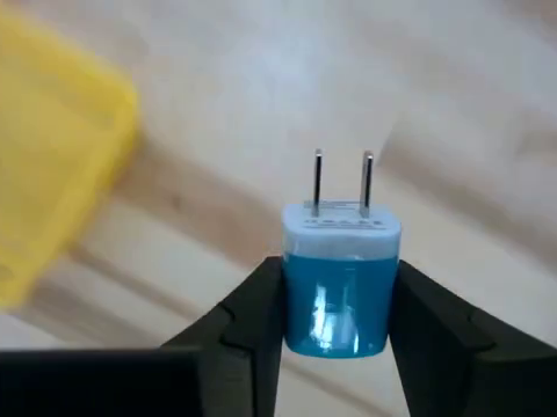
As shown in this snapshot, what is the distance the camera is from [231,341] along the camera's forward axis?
0.061 meters

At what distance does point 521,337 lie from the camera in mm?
60

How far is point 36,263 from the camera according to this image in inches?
7.62

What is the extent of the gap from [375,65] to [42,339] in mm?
263

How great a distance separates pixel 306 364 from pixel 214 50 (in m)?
0.203

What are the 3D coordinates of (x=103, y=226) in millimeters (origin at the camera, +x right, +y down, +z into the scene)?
(-104, 11, 230)

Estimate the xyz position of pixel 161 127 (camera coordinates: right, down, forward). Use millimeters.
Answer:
(-70, -49, 232)

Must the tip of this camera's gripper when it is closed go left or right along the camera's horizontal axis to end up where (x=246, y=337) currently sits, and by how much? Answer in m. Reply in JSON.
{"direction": "left", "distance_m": 0.022}

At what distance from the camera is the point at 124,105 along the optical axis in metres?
0.231

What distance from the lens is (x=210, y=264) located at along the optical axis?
0.232 metres

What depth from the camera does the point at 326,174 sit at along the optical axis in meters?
0.235

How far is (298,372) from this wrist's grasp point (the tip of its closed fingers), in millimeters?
150

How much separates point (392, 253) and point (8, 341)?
24.2 cm

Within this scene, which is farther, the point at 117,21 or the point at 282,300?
the point at 117,21

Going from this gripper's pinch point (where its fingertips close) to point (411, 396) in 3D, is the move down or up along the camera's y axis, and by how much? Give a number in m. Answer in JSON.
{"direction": "down", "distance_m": 0.023}

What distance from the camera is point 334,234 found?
0.087 metres

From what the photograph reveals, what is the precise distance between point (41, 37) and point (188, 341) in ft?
0.799

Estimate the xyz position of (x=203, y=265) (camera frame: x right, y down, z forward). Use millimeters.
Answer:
(-45, 35, 232)

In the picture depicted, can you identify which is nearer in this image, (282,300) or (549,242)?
(282,300)

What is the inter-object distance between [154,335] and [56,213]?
0.093 metres

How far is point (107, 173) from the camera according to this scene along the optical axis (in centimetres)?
20.6

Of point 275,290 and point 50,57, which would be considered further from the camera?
point 50,57

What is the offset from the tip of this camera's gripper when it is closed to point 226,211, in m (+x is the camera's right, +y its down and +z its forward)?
(-0.048, -0.017, 0.124)

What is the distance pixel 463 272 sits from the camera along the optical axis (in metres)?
0.237

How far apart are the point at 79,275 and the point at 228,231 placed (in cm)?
9.1
